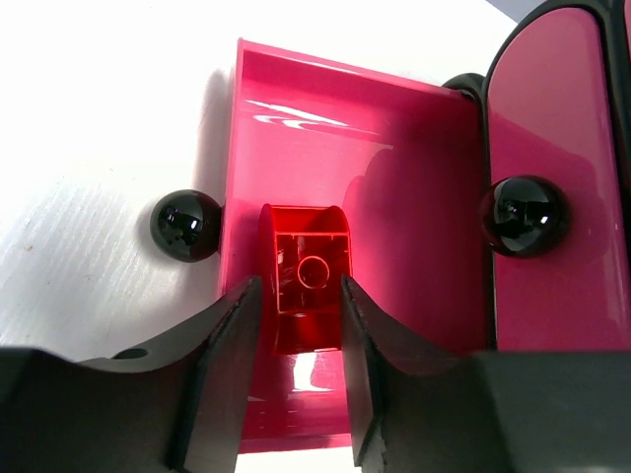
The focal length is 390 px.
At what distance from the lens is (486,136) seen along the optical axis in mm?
179

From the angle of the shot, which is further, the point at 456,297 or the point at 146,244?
the point at 456,297

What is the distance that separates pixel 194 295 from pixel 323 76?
0.121 metres

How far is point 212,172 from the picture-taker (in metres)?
0.193

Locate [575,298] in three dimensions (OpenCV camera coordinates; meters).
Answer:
(0.085, 0.018, 0.125)

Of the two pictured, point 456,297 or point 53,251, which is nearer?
point 53,251

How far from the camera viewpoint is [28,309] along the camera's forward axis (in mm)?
154

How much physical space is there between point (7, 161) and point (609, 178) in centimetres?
22.7

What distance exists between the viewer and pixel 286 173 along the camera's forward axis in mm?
200

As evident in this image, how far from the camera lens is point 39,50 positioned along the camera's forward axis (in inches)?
6.83

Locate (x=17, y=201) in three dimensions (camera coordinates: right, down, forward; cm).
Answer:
(-12.5, -1.7, 15.9)

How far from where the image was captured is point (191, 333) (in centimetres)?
8.9

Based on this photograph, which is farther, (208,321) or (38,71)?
(38,71)

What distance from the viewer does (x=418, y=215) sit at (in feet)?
0.724

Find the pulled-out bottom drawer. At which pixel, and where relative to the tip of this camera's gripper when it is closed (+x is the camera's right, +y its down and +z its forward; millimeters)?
(414, 187), offset (63, -48, 74)

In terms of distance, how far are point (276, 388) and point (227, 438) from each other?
0.086 meters

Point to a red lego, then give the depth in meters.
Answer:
(308, 268), 0.154 meters

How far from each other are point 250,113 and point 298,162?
34mm

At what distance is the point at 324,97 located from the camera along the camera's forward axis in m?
0.202
